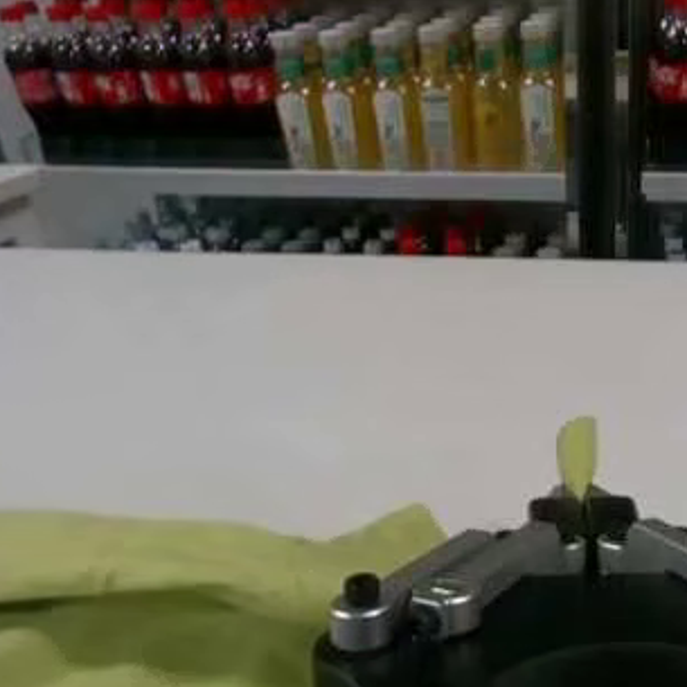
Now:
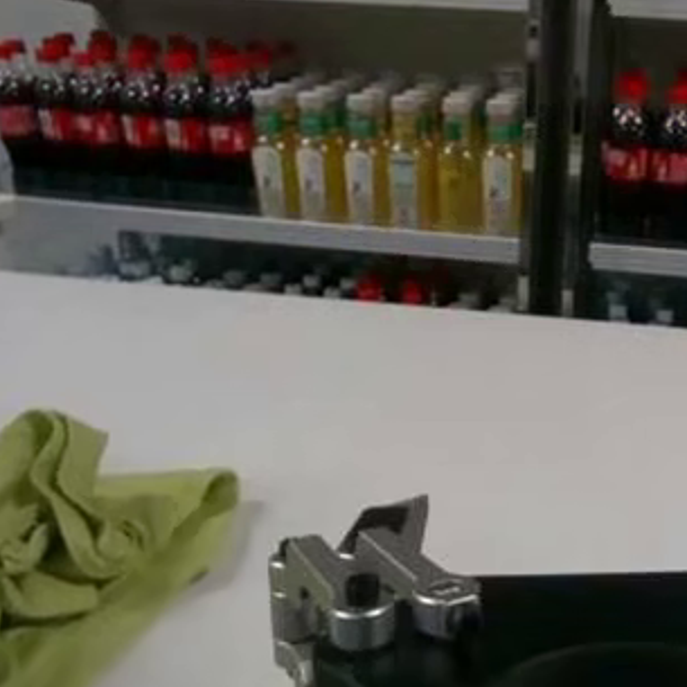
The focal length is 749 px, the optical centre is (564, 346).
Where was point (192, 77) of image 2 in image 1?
[208, 25]
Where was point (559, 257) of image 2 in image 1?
[610, 191]
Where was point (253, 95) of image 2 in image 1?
[272, 38]
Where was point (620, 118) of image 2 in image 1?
[668, 31]
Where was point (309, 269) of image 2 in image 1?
[348, 221]
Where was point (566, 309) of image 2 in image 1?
[619, 246]
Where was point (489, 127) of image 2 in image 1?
[525, 53]
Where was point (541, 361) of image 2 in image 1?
[602, 313]
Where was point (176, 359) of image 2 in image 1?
[200, 335]
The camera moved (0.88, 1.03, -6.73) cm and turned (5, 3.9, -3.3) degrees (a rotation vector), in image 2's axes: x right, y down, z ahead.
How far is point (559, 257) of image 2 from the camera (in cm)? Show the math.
In image 1: (610, 191)
Lens distortion: small
With the camera's turn undone = (610, 191) rotated by (-5, -3.9, 3.3) degrees = (566, 260)
Shift in x = 566 - 559 = 7 px, too small to triangulate
Depth: about 104.9 cm
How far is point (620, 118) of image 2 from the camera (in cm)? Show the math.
In image 1: (668, 31)
Lens distortion: small
With the camera's turn undone = (668, 31) rotated by (-5, -3.9, 3.3) degrees = (629, 112)
Shift in x = 629 - 620 = 9 px, too small to triangulate
Depth: about 106.6 cm
